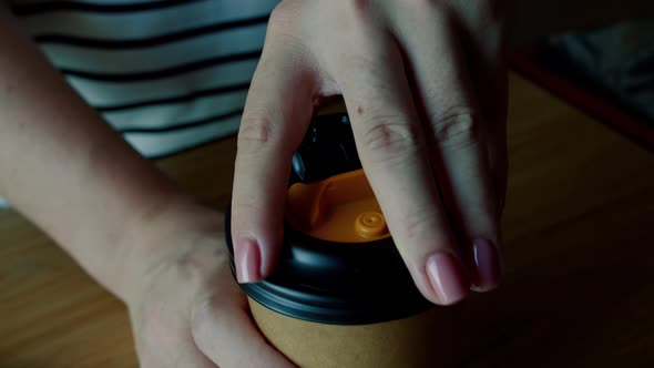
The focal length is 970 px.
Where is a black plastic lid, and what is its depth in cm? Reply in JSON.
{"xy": [334, 263], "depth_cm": 33.0}
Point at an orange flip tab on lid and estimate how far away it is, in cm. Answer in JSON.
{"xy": [337, 210], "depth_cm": 35.8}
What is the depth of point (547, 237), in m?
0.49
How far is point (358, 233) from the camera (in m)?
0.35
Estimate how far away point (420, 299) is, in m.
0.34
